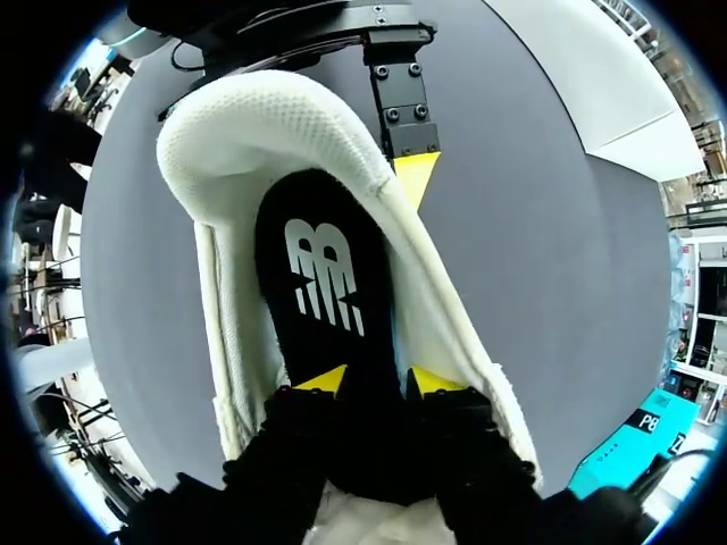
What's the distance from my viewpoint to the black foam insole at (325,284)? 11.2 cm
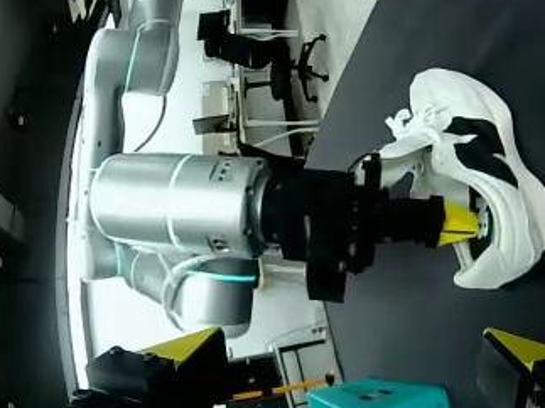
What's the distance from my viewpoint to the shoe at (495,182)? 27.4 cm
